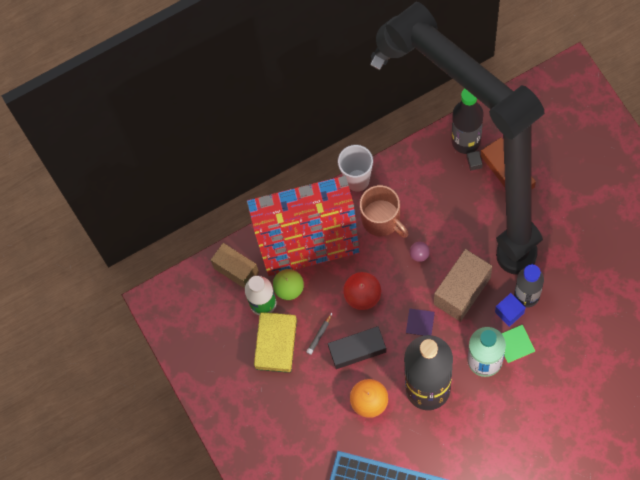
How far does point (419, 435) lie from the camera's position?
302.0 centimetres

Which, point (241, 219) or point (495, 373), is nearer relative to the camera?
point (495, 373)

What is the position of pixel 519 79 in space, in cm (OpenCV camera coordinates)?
(41.2, -33.1, 324.3)

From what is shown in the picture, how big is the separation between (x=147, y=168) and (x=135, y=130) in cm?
20.6

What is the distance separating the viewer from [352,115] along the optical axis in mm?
3811

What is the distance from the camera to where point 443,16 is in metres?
3.583

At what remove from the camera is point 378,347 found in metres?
3.044

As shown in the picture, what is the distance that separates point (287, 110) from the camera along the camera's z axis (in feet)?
11.757

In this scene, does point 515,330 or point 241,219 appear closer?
point 515,330

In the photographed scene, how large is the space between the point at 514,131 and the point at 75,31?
1838 mm

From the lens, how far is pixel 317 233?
2.972 meters

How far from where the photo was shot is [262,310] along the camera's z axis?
3.080m

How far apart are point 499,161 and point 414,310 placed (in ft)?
1.141

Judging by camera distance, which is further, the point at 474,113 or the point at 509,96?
the point at 474,113

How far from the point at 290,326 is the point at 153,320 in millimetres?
279

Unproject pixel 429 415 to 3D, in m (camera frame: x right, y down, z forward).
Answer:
(0.211, 0.339, 3.031)

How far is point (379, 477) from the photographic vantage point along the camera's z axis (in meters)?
2.982
